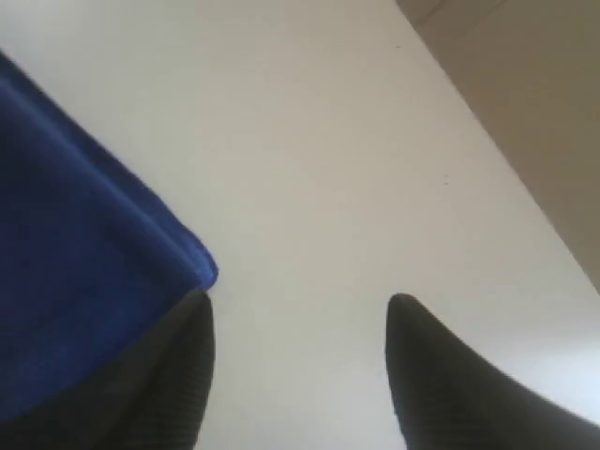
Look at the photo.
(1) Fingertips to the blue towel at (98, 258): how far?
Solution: The blue towel at (98, 258) sits 0.109 m from the gripper's fingertips.
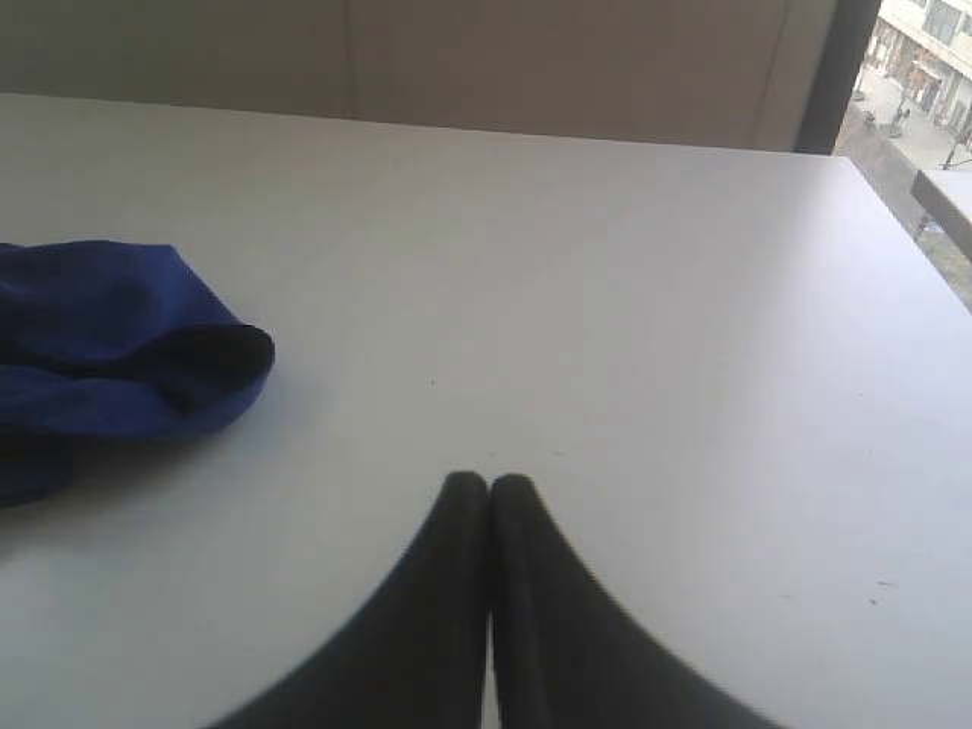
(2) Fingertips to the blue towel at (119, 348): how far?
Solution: The blue towel at (119, 348) sits 0.323 m from the gripper's fingertips.
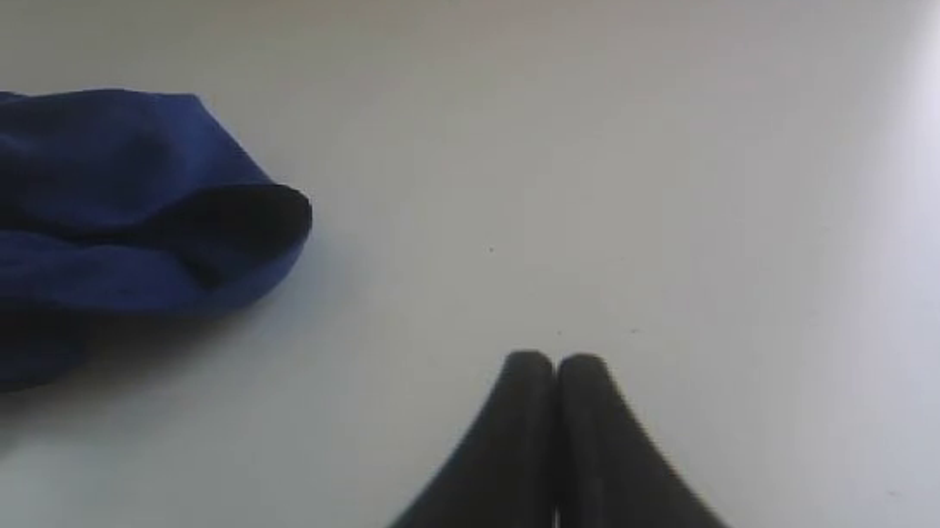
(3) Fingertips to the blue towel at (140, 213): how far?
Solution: The blue towel at (140, 213) sits 0.322 m from the gripper's fingertips.
